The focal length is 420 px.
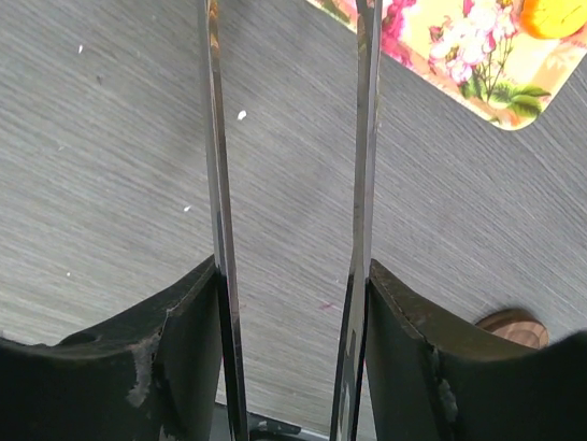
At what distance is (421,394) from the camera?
0.234 ft

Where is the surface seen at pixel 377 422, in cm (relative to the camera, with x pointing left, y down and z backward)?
(-2.2, 5.3, -11.1)

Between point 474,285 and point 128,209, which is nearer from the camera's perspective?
point 128,209

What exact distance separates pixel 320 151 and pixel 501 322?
226 millimetres

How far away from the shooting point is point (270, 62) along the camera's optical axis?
0.706ft

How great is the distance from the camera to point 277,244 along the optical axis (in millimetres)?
269

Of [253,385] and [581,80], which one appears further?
[253,385]

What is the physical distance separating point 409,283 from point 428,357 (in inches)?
10.10

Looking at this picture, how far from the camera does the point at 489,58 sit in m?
0.240

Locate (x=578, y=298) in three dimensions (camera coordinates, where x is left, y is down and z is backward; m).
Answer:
(-0.261, 0.071, -0.377)

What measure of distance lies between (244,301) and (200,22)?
17.2cm

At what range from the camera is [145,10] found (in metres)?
0.191

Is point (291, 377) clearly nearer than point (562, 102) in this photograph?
No

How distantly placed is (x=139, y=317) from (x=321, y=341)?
0.812 ft

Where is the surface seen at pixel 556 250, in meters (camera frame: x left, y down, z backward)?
(-0.216, 0.024, -0.339)

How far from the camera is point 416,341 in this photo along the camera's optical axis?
0.246 ft

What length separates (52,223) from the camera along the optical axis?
0.227m

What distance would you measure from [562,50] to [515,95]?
0.114 ft

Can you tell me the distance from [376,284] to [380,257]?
0.611 feet

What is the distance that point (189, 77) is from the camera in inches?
8.23

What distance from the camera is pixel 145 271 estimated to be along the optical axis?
25.4 cm

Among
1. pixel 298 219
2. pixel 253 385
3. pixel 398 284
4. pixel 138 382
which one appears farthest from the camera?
pixel 253 385

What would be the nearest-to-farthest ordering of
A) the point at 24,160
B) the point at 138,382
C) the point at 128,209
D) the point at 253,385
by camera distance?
the point at 138,382, the point at 24,160, the point at 128,209, the point at 253,385
